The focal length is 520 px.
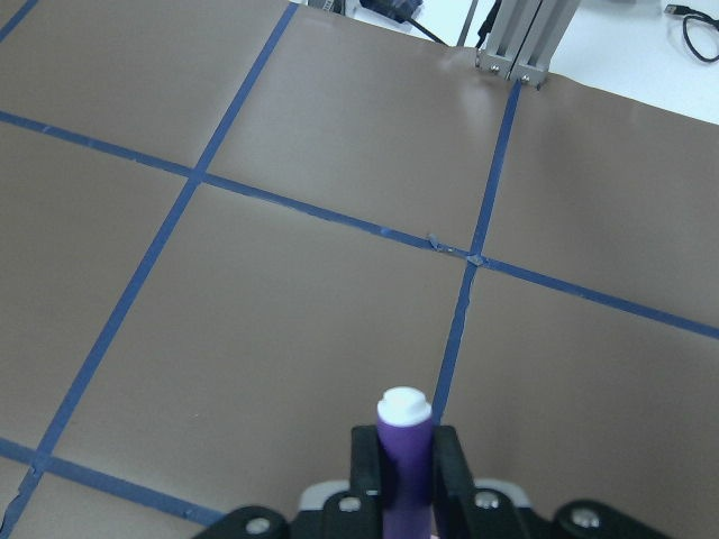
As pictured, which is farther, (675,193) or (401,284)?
(675,193)

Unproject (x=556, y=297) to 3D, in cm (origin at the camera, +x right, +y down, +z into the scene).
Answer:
(15.9, 2.1, 42.6)

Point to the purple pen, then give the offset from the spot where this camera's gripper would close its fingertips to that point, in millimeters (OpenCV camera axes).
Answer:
(403, 463), offset (-2, -7, -25)

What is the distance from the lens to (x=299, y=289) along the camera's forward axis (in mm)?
408

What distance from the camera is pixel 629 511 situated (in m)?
0.36

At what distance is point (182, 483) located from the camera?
13.38 inches

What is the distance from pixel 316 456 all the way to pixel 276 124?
0.29m

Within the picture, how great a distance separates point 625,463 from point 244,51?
19.26 inches

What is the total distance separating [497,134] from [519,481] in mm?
309

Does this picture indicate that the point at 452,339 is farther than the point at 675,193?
No

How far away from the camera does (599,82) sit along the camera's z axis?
652mm

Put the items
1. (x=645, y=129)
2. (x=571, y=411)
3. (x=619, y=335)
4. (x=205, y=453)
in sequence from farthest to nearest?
(x=645, y=129) > (x=619, y=335) > (x=571, y=411) > (x=205, y=453)

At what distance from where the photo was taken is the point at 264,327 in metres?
0.39

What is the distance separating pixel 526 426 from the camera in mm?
377

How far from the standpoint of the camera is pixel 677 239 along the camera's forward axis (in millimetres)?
463

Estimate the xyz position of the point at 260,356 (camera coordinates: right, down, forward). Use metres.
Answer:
(-0.075, 0.062, 0.382)

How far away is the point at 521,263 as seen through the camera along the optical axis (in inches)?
17.22

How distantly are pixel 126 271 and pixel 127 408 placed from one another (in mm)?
106
